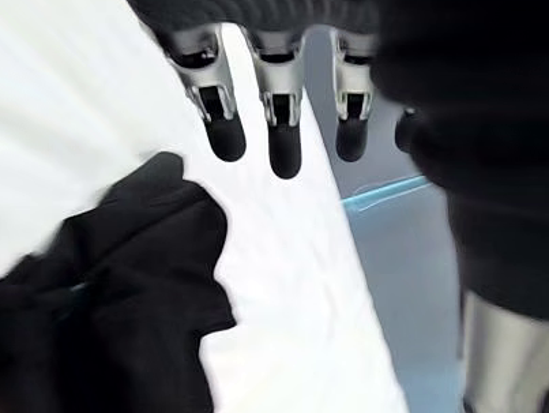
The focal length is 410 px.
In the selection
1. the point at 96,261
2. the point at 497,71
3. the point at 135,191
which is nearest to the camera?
the point at 497,71

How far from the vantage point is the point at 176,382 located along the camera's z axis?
0.225 m

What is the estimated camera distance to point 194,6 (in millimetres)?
85

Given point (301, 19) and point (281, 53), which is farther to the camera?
point (281, 53)

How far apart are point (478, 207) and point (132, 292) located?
0.209 metres

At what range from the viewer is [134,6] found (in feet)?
0.296

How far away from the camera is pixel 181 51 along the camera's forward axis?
0.125 metres

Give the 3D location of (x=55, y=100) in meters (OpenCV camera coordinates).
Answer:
(-0.148, -0.072, 0.310)

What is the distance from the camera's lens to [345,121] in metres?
0.215

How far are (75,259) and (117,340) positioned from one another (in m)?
0.050

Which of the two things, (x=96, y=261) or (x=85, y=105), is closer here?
(x=96, y=261)

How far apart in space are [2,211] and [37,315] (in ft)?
0.221

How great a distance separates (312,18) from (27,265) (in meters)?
0.202

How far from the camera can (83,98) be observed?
0.351 meters

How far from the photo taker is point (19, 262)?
22.0cm

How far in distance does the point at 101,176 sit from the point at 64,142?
0.040 meters

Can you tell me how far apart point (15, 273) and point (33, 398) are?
2.59 inches

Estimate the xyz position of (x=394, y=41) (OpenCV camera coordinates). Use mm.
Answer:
(18, -25, 63)

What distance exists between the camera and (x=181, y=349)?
24.6 centimetres

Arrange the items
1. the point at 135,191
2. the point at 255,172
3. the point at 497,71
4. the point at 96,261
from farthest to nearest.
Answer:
the point at 255,172
the point at 135,191
the point at 96,261
the point at 497,71

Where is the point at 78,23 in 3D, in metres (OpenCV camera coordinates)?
(-0.164, -0.154, 0.386)

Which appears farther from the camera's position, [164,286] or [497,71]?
[164,286]

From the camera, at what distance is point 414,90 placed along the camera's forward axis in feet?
0.200
